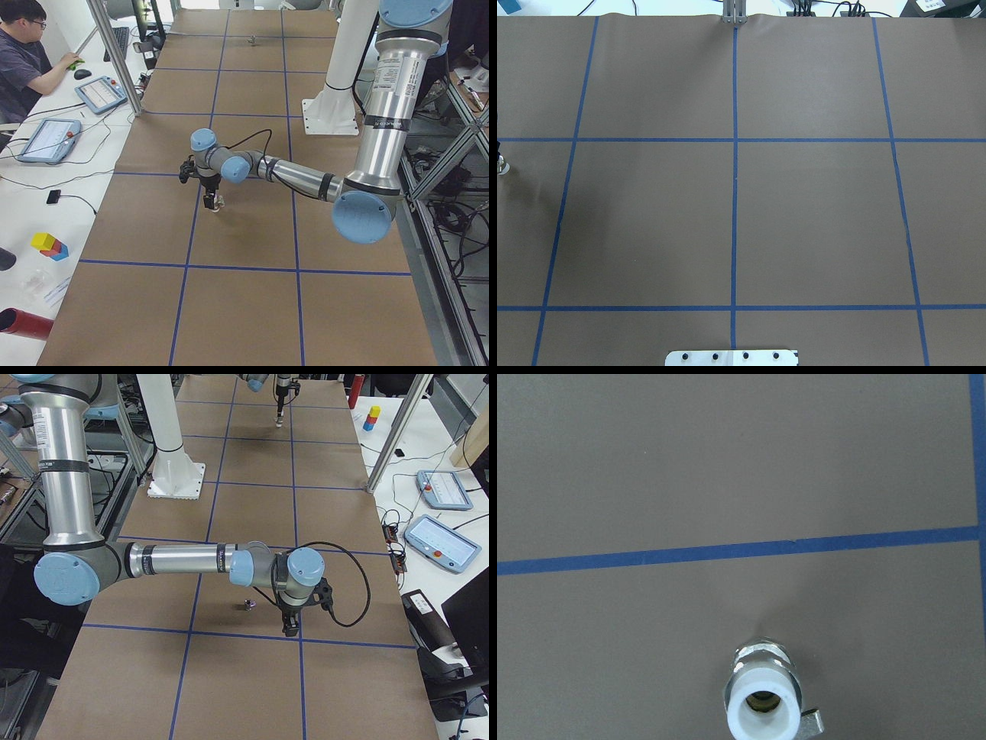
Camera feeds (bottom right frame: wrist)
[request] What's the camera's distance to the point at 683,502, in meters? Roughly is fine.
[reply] 0.23 meters.
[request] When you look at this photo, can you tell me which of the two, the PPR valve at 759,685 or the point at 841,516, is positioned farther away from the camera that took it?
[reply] The point at 841,516.
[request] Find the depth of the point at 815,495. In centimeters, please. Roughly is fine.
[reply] 23 centimeters.
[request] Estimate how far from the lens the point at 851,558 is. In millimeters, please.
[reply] 225 millimeters.
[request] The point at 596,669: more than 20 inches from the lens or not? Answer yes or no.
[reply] No.
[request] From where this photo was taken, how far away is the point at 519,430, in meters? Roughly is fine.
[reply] 0.23 meters.
